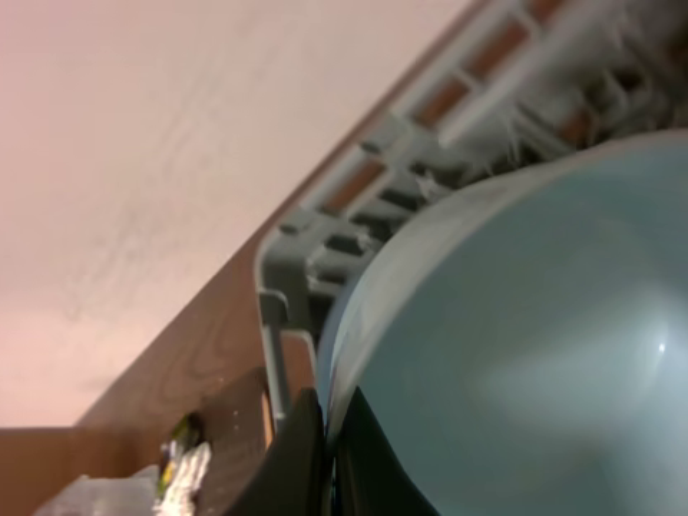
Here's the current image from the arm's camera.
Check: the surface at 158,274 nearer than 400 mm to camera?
No.

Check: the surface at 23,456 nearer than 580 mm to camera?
No.

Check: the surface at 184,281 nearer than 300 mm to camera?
No.

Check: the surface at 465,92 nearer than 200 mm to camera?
No.

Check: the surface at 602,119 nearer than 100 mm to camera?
No.

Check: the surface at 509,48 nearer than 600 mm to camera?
Yes.

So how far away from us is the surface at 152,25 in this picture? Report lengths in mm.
342 mm.

